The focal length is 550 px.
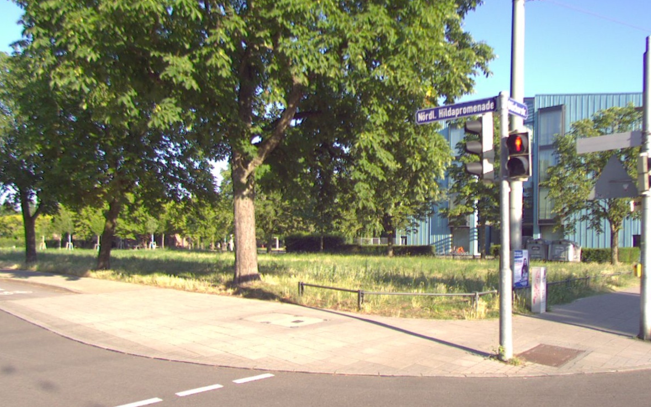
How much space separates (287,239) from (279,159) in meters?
48.3

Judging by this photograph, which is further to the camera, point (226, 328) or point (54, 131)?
point (54, 131)

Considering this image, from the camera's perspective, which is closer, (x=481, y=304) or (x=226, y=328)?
(x=226, y=328)

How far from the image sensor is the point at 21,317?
10.6 m

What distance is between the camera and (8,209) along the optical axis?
1272 inches

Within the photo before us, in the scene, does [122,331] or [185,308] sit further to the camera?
[185,308]

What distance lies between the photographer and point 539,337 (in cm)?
826

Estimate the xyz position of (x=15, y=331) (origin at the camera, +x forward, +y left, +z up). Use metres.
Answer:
(9.01, 5.02, -2.02)

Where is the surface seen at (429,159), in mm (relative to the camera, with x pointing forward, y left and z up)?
(12077, -2280, 929)

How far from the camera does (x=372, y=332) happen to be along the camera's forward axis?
832 cm

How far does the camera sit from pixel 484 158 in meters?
7.09

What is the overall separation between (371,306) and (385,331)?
1962mm

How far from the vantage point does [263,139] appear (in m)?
15.3

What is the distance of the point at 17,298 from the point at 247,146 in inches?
266

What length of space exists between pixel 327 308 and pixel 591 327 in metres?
4.75

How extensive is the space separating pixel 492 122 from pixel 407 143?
20.6 ft

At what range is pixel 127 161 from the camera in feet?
73.9

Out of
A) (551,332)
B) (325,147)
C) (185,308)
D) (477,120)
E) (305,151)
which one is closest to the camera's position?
(477,120)

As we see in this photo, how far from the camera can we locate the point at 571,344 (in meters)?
7.82

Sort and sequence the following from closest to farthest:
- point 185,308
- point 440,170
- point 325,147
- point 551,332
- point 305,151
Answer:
point 551,332, point 185,308, point 440,170, point 305,151, point 325,147

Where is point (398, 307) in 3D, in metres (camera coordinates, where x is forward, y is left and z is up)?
(10.46, -1.42, -1.94)

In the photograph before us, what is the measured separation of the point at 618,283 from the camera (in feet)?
63.1

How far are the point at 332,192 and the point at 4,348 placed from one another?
1317cm
